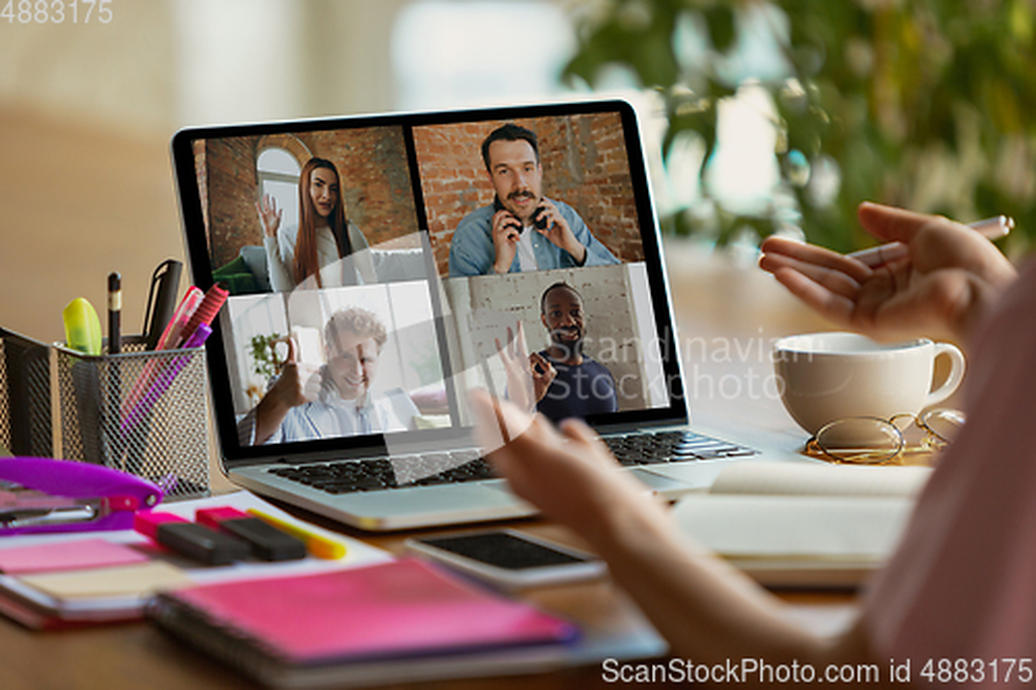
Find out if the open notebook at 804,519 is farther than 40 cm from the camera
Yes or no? Yes.
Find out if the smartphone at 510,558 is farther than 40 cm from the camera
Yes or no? Yes.
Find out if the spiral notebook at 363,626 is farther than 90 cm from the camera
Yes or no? No.
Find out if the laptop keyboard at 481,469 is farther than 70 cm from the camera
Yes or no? Yes.
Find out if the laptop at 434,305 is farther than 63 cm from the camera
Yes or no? Yes.
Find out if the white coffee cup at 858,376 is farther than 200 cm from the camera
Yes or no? No.
